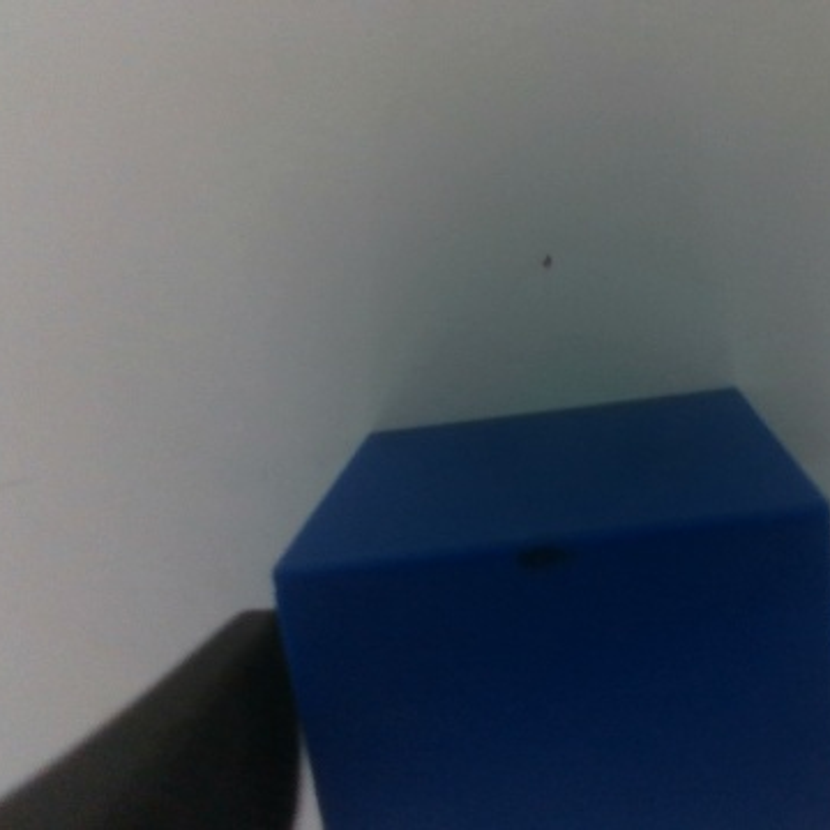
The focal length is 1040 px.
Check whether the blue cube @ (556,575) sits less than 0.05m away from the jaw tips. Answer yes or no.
yes
